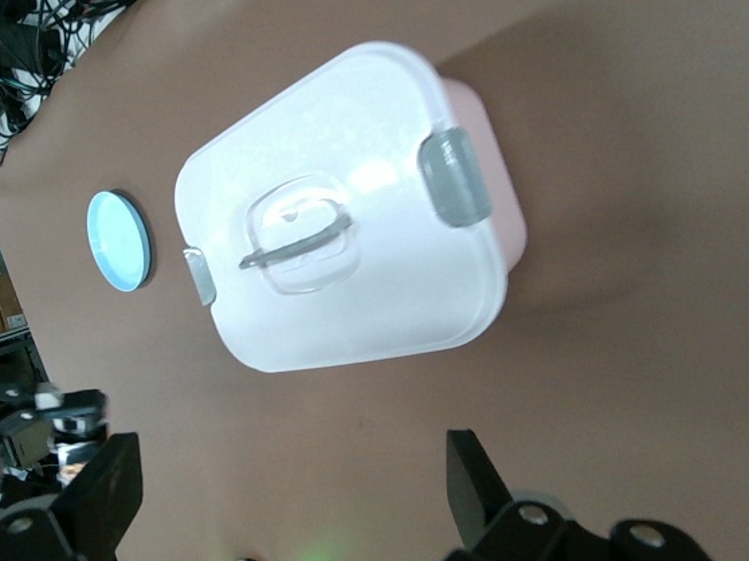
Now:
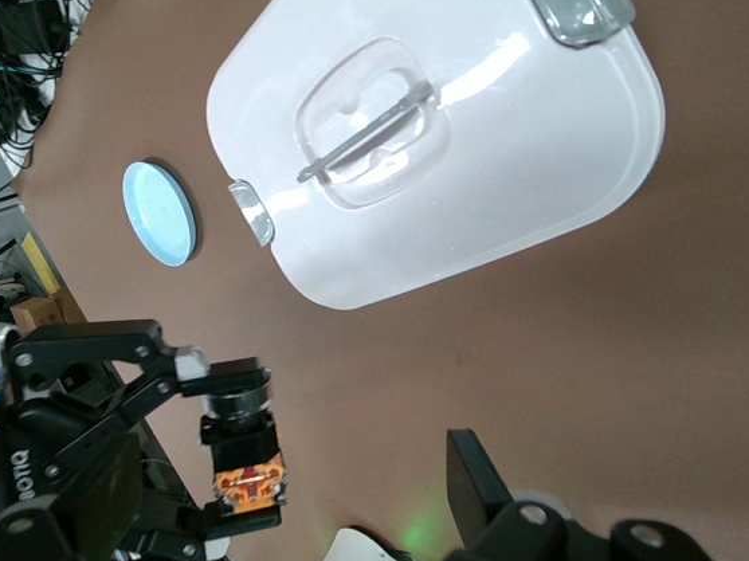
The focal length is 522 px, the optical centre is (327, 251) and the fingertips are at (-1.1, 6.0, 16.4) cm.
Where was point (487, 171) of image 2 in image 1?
[383, 292]
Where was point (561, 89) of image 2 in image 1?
[437, 250]
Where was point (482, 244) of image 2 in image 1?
[375, 346]
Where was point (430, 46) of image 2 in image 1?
[353, 191]
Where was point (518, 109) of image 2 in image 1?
[408, 255]
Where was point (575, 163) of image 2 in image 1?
[442, 304]
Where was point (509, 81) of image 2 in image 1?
[403, 234]
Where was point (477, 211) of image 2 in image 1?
[373, 320]
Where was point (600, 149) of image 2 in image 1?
[459, 299]
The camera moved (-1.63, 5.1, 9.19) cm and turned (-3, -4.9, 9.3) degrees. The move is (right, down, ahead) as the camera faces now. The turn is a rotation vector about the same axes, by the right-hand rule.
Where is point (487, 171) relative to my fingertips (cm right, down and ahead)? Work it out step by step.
Match in image 1: (383, 292)
Lens distortion: small
With the camera's turn undone = (383, 292) rotated by (3, 4.9, -9.3) degrees = (432, 252)
Disparity in y = 252 - 171 = 81 px
Pixels from centre = 252 - 251 = 1 px
Depth = (focal length * move down - pixels from centre * move ahead) / disparity = (522 * 5.1 - 1 * 9.19) / 81 = (2662.2 - 9.19) / 81 = 2653.01 / 81 = 32.8 cm
Right of the camera = (x - centre x) * depth / focal length = (487 - 327) * 32.8 / 522 = 10.1 cm
Down from the camera = (y - centre y) * depth / focal length = (171 - 251) * 32.8 / 522 = -5.0 cm
From the fingertips = (right, down, depth) - fingertips = (10.1, -5.0, 32.8) - (-1.1, 6.0, 16.4) = (11.2, -11.0, 16.4) cm
Between the fingers? no
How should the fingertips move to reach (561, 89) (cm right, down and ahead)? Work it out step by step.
Match in image 1: (437, 250)
Lens distortion: small
With the camera's turn undone = (437, 250) rotated by (3, 4.9, -9.3) degrees = (481, 201)
Disparity in y = 201 - 89 = 112 px
Pixels from centre = 201 - 251 = -50 px
Depth = (focal length * move down - pixels from centre * move ahead) / disparity = (522 * 5.1 - (-50) * 9.19) / 112 = (2662.2 - (-459.5)) / 112 = 3121.7 / 112 = 27.9 cm
Right of the camera ~ 12.6 cm
Down from the camera ~ -8.8 cm
From the fingertips = (right, down, depth) - fingertips = (12.6, -8.8, 27.9) - (-1.1, 6.0, 16.4) = (13.7, -14.8, 11.5) cm
Between the fingers? no
